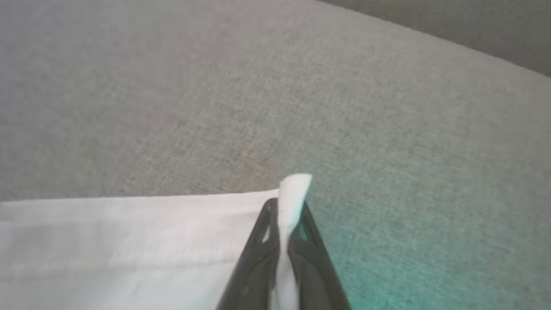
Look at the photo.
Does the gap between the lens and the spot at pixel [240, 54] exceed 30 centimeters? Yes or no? No
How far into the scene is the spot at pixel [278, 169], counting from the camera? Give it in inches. I'd estimate 4.3 inches.
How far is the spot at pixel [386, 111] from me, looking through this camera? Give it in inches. It's about 4.9 inches away.
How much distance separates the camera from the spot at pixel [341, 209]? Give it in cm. The spot at pixel [341, 209] sits about 10.2 centimeters away.
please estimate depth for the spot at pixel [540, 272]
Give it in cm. The camera is 9.0 centimeters from the spot at pixel [540, 272].
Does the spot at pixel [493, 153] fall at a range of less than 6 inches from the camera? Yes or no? Yes
